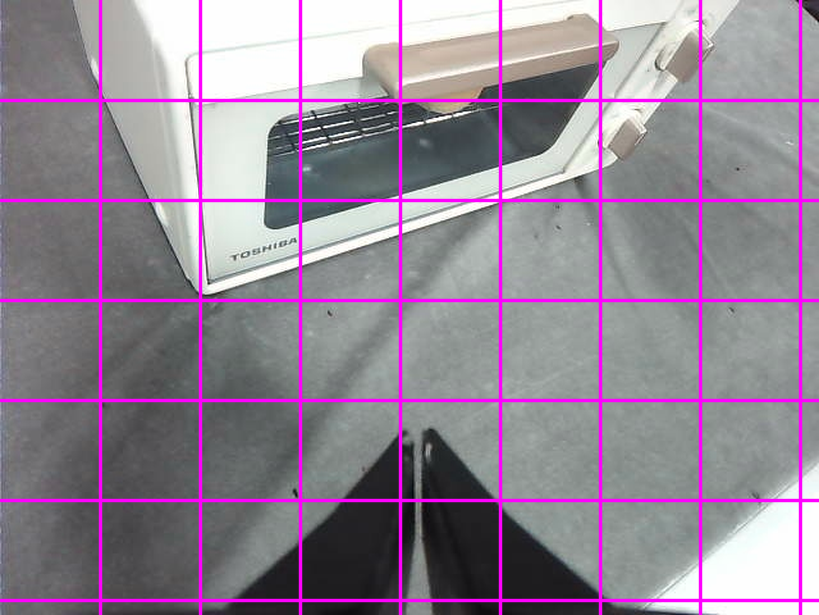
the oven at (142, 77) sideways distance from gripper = 11.9 centimetres left
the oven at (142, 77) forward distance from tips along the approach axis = 16.3 centimetres
